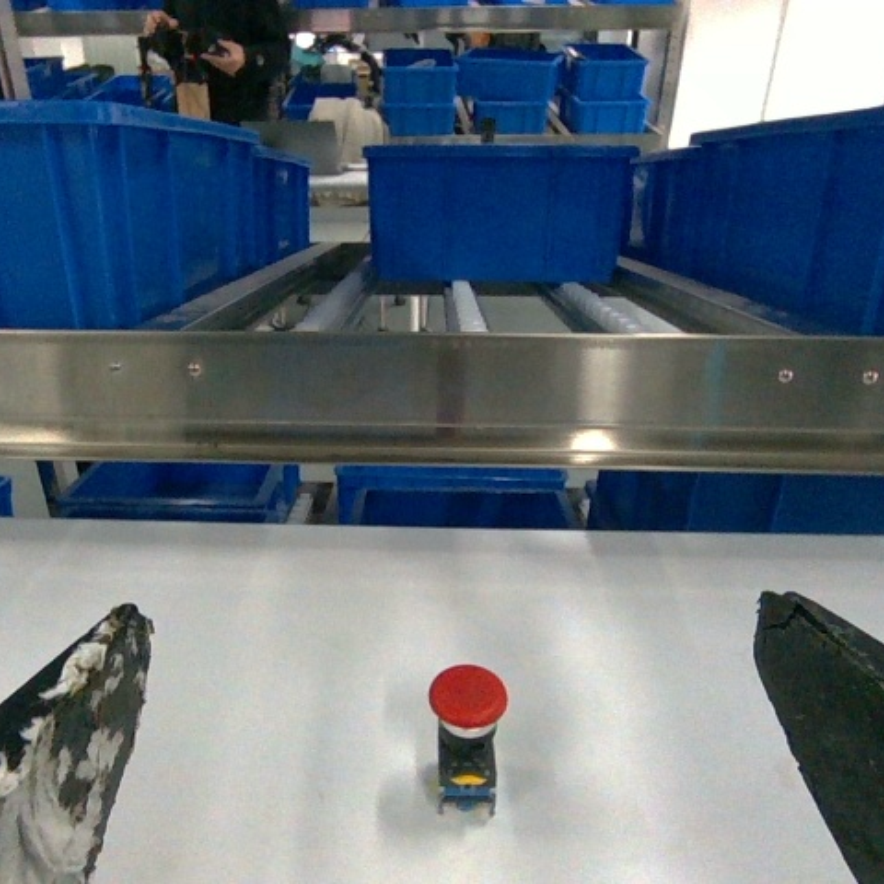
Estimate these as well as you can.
My fingers reach the round red mushroom-cap pushbutton once I move 28mm right, 214mm down and 177mm forward.
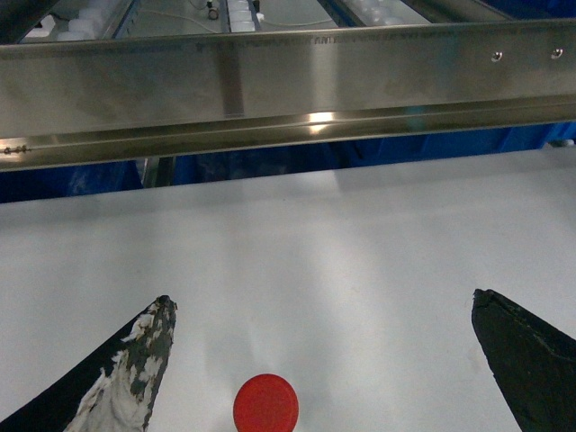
My fingers reach the round red mushroom-cap pushbutton once I move 26mm left, 123mm down and 53mm forward.
